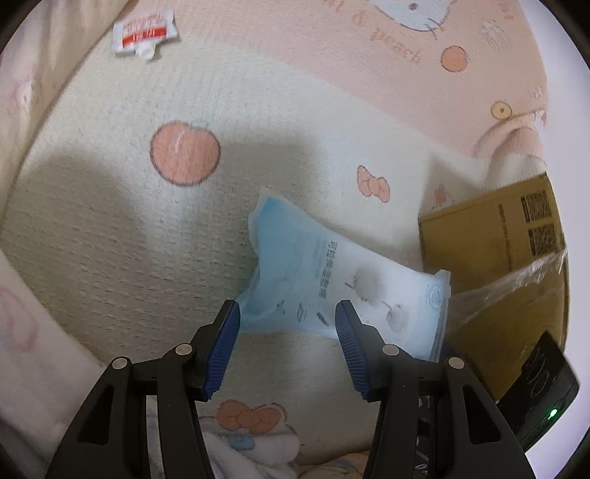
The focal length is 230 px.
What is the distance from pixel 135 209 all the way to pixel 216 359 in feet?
0.376

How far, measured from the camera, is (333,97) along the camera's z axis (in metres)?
0.241

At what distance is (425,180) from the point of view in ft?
1.039

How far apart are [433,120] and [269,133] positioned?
35.4 cm

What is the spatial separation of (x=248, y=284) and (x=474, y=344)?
10.59 inches

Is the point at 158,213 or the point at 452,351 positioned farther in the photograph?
the point at 452,351

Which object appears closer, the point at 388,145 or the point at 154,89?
the point at 154,89

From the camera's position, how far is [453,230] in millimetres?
231

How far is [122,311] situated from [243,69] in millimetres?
240

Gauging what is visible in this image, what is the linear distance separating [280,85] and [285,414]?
0.313 metres

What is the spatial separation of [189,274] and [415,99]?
0.420 metres

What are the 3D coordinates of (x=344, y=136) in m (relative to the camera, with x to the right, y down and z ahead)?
(0.055, -0.115, 0.236)

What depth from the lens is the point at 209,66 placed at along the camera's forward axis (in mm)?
168

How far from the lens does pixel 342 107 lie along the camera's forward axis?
245 millimetres

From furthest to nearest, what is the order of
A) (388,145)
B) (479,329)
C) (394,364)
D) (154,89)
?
(388,145)
(479,329)
(154,89)
(394,364)

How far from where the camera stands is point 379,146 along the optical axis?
0.877 feet

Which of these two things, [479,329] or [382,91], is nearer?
[479,329]

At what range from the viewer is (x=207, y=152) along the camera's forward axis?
0.159 meters

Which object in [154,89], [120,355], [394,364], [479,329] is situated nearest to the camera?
[394,364]

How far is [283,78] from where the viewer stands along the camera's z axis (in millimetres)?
208

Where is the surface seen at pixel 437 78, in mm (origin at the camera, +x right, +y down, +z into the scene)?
(253, -290, 274)

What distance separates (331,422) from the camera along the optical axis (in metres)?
0.168

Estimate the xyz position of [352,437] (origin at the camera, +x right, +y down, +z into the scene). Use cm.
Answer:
(6.3, 21.6, 17.6)
